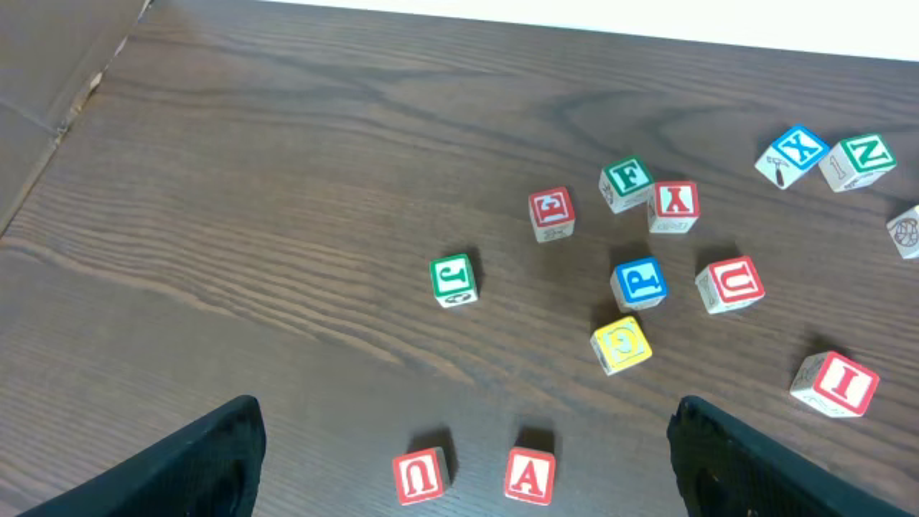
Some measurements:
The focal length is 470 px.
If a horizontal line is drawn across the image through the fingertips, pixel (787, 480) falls below it.
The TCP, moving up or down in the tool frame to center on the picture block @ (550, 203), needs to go 4.9 cm down.
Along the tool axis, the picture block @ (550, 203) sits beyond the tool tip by 27.6 cm.
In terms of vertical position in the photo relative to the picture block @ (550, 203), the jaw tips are further down.
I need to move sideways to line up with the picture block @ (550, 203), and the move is 6.8 cm to the right.
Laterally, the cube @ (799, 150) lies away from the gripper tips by 25.4 cm to the right.
